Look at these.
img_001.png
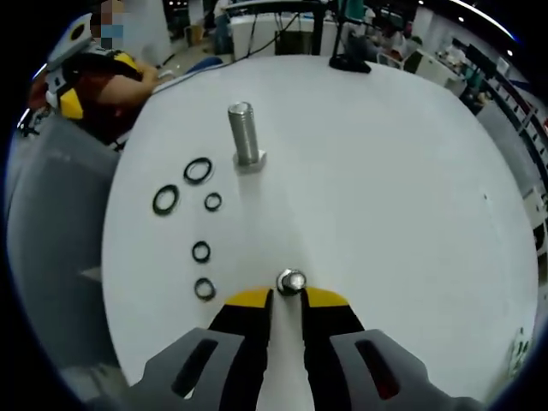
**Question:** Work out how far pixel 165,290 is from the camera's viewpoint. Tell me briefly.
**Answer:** Pixel 165,290 sits about 12.2 cm away.

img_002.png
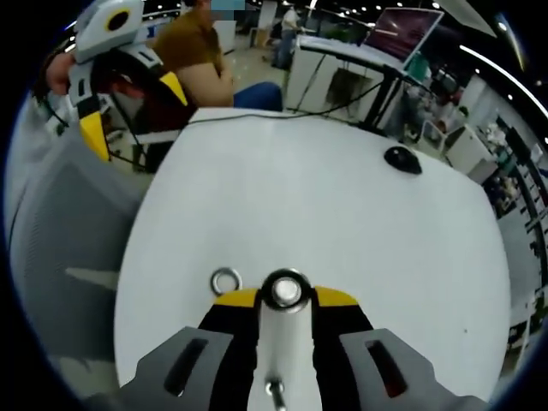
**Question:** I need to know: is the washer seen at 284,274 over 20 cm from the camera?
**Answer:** no

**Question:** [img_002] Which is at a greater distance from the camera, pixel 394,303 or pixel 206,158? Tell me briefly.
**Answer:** Pixel 206,158, by depth.

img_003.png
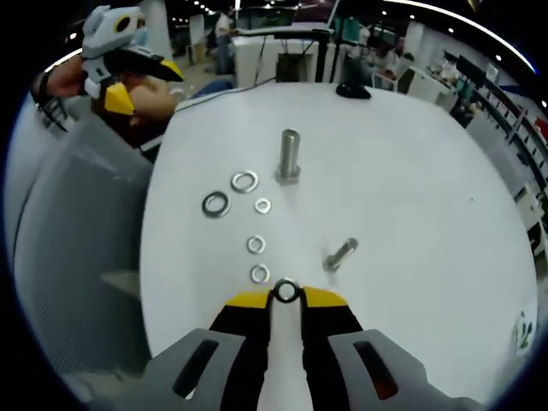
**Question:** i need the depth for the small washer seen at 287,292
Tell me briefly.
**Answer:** Approximately 12.6 cm.

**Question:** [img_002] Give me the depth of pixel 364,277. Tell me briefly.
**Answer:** About 19.9 cm from the camera.

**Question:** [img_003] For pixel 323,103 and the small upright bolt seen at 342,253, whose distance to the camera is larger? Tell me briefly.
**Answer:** The farther one is pixel 323,103.

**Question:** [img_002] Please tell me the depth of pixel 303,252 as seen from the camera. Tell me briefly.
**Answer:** 20.8 cm.

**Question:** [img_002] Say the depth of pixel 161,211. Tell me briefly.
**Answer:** I'd estimate 21.2 cm.

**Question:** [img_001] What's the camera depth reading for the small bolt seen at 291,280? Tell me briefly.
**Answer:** The depth is 12.4 cm.

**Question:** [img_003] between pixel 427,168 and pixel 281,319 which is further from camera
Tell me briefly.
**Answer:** Pixel 427,168 is further.

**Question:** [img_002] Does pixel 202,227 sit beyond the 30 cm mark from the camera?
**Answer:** no

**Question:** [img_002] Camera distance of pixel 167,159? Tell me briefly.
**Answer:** Roughly 25.9 cm from the viewpoint.

